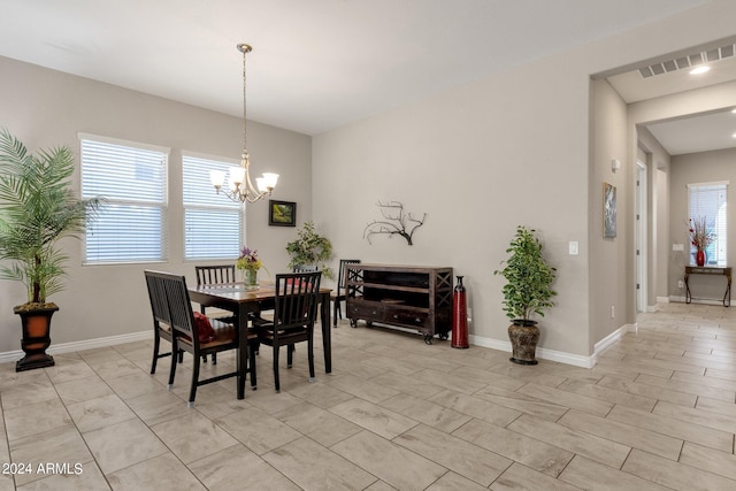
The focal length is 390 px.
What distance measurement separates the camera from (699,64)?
12.0 ft

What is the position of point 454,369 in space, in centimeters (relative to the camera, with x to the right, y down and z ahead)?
(79, 112, 355)

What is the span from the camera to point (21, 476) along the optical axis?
76.5 inches

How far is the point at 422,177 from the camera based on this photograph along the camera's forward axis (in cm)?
497

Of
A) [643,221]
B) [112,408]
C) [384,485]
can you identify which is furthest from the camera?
[643,221]

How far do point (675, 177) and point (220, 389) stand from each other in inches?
351

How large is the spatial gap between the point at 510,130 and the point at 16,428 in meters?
4.67

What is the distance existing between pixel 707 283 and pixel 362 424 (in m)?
8.10

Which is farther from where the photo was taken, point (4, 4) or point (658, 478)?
point (4, 4)

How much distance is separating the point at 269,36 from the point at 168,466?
3.28m

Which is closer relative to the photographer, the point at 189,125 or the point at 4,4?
the point at 4,4

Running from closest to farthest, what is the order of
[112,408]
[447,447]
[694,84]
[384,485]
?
[384,485]
[447,447]
[112,408]
[694,84]

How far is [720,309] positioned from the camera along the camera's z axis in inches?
265

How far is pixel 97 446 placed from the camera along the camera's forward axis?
87.3 inches

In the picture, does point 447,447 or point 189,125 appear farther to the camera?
point 189,125

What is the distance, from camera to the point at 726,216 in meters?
7.16

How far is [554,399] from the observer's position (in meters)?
2.87

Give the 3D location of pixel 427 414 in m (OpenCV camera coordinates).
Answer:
(0.39, 1.12, 2.61)

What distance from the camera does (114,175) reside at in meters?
4.48

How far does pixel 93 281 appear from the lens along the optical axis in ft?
14.2

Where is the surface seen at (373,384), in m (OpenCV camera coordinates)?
(0.04, 1.13, 3.19)

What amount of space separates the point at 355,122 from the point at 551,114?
2.88 m

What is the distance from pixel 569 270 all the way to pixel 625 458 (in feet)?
6.34
